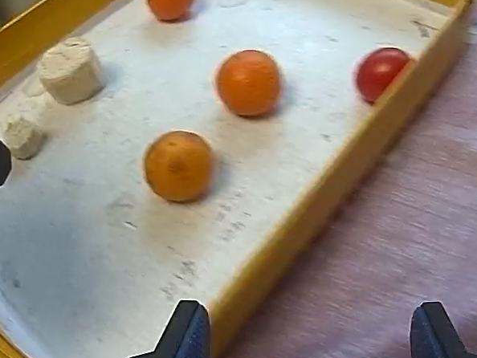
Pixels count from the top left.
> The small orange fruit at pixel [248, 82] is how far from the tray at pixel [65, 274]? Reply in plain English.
The direct distance between the tray at pixel [65, 274] and the small orange fruit at pixel [248, 82] works out to 13 cm.
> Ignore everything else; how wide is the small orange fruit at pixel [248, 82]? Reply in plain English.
The estimated width of the small orange fruit at pixel [248, 82] is 3 cm.
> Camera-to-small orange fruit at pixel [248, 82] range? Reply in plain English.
The distance between the lens and the small orange fruit at pixel [248, 82] is 24 cm.
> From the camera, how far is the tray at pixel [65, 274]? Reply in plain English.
In this image, the depth of the tray at pixel [65, 274] is roughly 20 cm.
